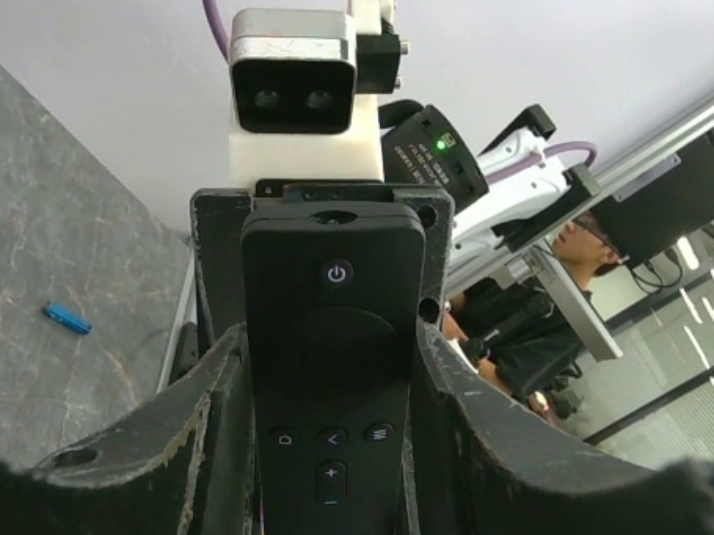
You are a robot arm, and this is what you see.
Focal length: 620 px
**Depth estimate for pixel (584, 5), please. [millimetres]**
758

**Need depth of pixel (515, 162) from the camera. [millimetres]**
476

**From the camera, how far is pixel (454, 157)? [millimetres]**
308

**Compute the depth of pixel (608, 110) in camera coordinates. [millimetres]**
840

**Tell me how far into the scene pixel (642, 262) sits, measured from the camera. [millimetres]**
1019

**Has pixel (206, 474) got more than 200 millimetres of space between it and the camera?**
No

